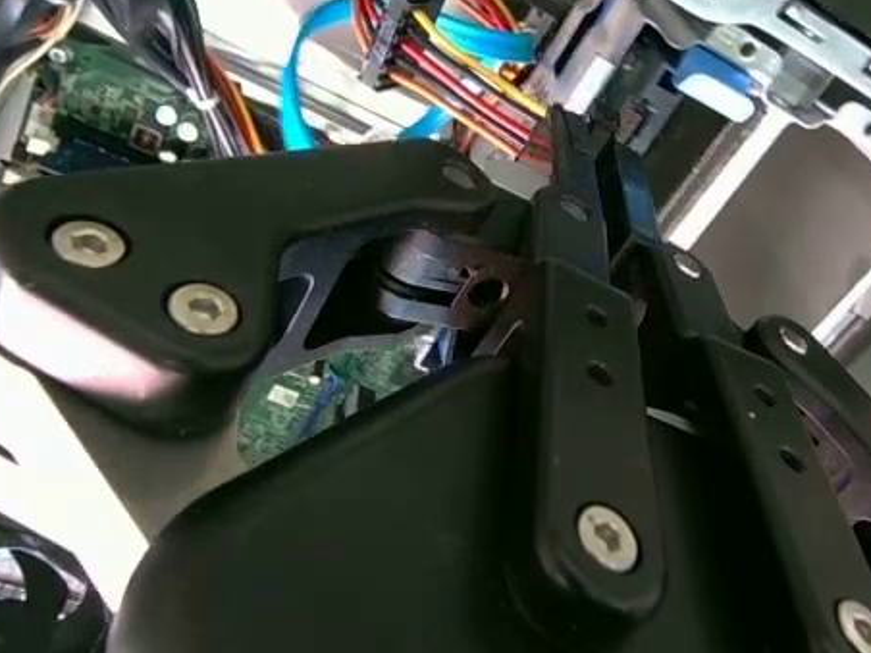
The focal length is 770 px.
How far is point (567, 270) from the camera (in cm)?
10.0
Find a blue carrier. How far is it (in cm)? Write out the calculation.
Location: (708, 79)
Edge pixels: (679, 62), (754, 104)
Span in pixels = sqrt((754 - 679)^2 + (104 - 62)^2) = 86 px
Physical span ≈ 1.8 cm
Depth = focal length * physical span / span in pixels = 770 * 1.8 / 86 = 16.1 cm
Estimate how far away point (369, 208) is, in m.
0.096
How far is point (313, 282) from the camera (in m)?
0.093
